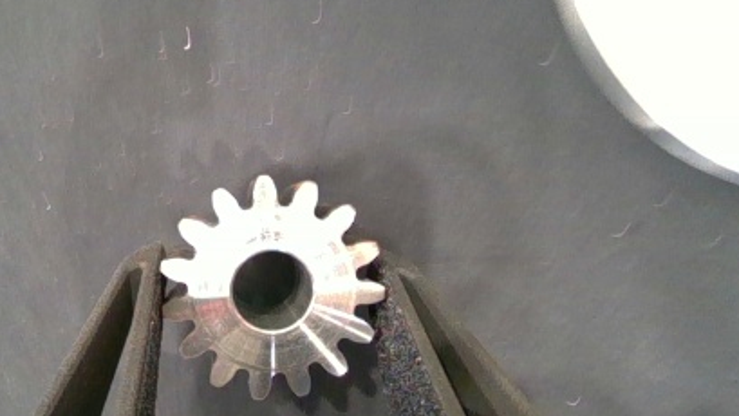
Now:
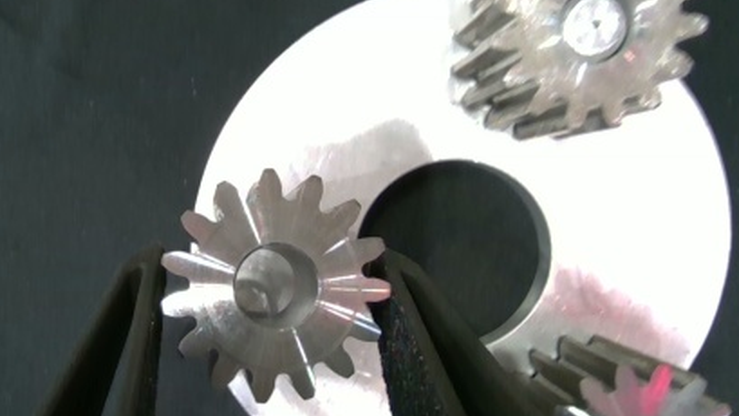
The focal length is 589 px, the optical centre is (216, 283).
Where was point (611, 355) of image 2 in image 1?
out of view
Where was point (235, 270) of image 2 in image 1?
moved
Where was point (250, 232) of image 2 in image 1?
moved
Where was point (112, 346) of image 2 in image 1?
on the gripper
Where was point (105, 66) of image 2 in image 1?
out of view
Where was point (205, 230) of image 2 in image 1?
moved
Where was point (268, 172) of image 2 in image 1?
moved
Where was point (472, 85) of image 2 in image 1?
out of view
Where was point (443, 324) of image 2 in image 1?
on the gripper
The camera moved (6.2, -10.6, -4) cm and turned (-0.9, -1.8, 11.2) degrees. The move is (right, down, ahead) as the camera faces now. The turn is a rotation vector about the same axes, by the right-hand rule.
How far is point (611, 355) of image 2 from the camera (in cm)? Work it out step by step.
Same point in image 1: out of view, so can't triangulate
Estimated depth: about 13.6 cm
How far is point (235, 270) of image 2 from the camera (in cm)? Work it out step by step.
Same point in image 1: it moved, so can't triangulate
Estimated depth: about 10.6 cm
